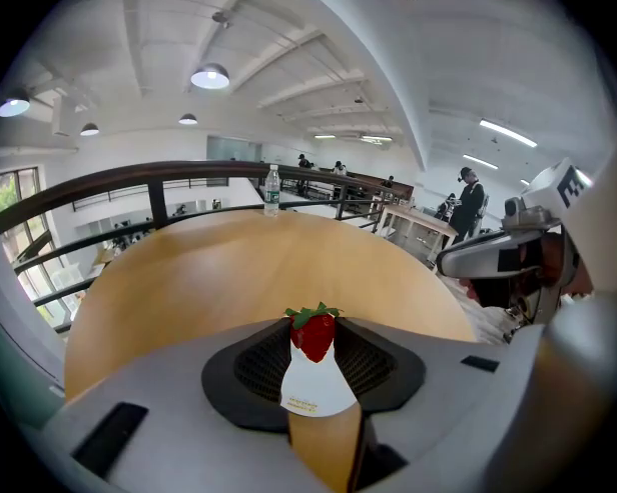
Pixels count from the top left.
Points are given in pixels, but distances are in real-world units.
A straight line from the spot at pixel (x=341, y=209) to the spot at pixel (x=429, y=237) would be 153 in long.
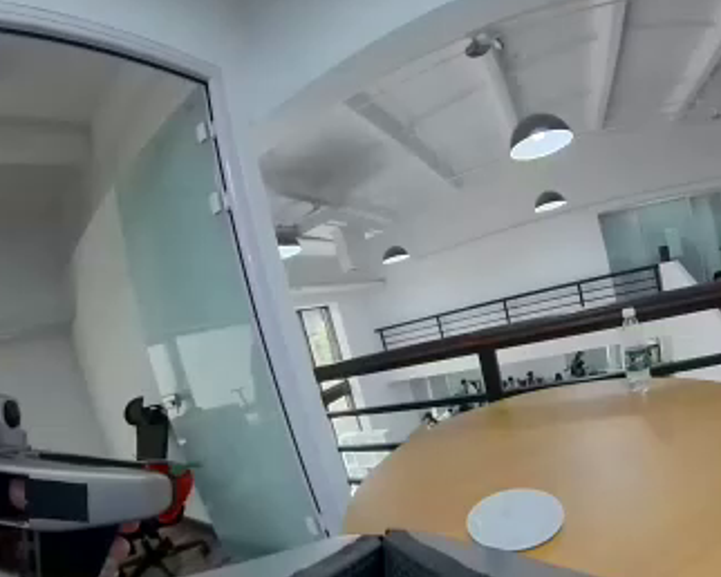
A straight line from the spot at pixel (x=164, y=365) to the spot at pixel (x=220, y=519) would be 36 in long.
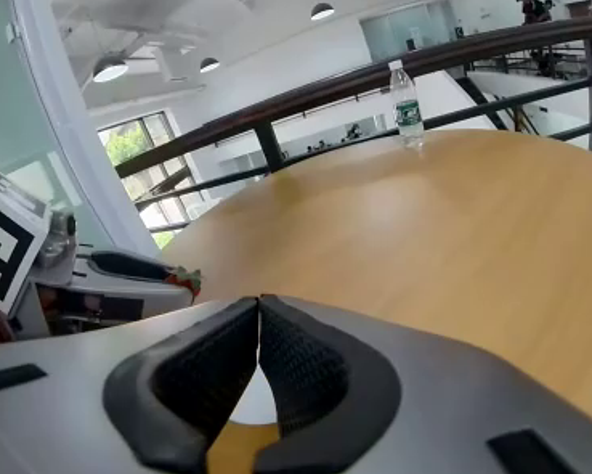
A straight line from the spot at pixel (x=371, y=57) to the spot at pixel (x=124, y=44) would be 214 in long.
